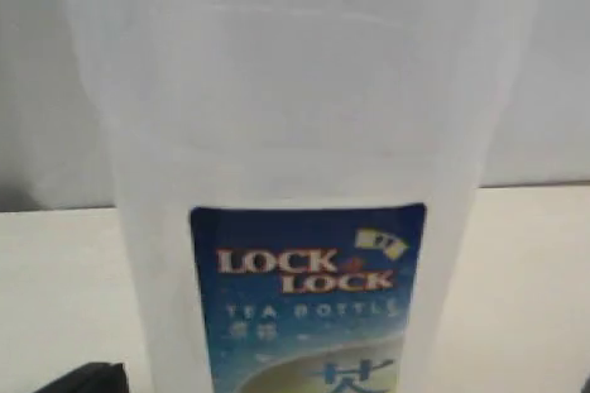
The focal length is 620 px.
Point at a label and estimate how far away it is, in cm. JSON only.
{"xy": [307, 290], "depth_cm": 10.9}
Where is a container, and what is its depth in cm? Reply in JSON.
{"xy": [300, 142], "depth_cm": 9.0}
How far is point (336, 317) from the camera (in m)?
0.114
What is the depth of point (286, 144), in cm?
9.0
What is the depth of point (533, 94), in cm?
31.9
